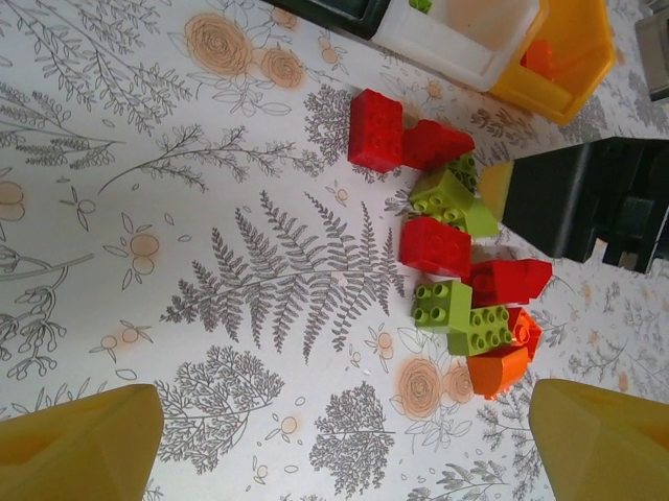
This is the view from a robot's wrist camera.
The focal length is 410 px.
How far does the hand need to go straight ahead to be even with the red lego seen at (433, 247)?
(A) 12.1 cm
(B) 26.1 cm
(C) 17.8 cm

(C) 17.8 cm

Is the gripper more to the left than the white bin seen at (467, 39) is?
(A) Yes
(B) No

(A) Yes

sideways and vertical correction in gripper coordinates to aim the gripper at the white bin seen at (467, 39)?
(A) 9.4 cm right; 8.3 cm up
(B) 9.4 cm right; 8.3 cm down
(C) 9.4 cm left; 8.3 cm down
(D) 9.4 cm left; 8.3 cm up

(A) 9.4 cm right; 8.3 cm up

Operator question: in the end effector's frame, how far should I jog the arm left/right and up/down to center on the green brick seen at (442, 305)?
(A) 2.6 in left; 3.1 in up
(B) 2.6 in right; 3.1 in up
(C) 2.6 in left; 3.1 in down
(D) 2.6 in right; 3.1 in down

(D) 2.6 in right; 3.1 in down

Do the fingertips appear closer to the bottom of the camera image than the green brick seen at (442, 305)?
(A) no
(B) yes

(B) yes

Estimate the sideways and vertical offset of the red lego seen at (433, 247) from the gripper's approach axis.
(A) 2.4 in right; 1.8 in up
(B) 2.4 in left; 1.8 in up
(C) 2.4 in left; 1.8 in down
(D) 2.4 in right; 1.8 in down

(D) 2.4 in right; 1.8 in down

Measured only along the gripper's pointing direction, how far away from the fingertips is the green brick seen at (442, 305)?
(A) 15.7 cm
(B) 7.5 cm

(A) 15.7 cm

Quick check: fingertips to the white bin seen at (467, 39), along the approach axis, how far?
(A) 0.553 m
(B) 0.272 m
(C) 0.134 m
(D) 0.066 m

(B) 0.272 m

